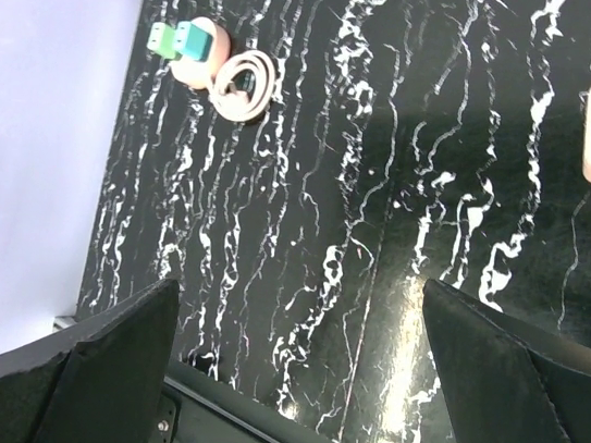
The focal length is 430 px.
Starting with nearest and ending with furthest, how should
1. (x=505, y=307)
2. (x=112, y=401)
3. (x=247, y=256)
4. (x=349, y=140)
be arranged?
1. (x=112, y=401)
2. (x=505, y=307)
3. (x=349, y=140)
4. (x=247, y=256)

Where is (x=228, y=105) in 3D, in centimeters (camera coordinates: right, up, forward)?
(-9.3, 16.0, 59.3)

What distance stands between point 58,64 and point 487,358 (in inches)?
34.83

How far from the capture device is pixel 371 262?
1.462ft

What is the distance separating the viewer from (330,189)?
0.492 meters

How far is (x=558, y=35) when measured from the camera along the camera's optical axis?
1.220ft

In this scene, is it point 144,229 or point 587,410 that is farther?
point 144,229

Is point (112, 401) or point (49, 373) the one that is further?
point (112, 401)

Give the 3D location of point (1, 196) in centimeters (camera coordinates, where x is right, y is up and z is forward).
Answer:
(-50.3, 4.3, 73.6)

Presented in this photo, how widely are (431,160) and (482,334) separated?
13.79 inches

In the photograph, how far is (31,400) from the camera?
6.9 centimetres

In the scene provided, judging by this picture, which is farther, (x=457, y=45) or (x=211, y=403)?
(x=211, y=403)

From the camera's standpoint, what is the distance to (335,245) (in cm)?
47.6

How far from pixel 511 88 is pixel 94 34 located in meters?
0.755

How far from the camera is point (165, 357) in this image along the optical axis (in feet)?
0.444

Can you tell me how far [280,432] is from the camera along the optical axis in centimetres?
48.3

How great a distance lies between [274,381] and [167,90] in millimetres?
505

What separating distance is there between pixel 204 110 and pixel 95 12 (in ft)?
1.183

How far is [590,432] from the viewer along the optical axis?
0.200ft

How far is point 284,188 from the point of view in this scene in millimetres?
534

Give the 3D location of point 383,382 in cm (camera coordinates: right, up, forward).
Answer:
(8.8, -16.0, 41.6)

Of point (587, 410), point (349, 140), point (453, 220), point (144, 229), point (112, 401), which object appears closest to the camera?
point (587, 410)

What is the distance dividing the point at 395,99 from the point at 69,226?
67.2 centimetres
